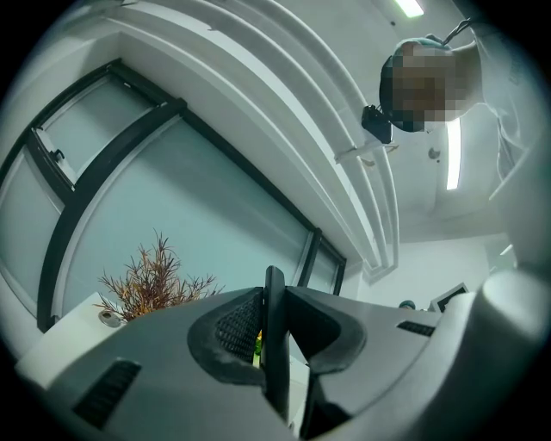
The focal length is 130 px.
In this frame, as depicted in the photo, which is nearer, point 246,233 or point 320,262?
point 246,233

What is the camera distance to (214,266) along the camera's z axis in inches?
29.25

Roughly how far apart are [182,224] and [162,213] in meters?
0.129

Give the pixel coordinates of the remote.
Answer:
[273,311]

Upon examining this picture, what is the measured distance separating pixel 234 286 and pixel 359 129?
1.305 meters

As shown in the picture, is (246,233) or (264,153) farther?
(246,233)

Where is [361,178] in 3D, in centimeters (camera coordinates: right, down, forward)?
(68.5, -34.0, 90.3)

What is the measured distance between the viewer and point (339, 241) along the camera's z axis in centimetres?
144.9

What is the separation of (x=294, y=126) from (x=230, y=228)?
839 millimetres

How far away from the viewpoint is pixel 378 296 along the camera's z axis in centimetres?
184.9

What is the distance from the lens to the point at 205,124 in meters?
0.721

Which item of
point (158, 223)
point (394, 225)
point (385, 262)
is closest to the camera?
point (158, 223)

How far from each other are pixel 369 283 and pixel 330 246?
1603 mm

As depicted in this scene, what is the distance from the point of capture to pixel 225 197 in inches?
33.38

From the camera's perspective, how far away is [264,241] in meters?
1.012

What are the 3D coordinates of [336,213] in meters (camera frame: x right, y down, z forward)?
(0.567, -0.074, 1.146)

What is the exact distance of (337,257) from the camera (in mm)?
1647

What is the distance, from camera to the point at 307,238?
1.373 meters
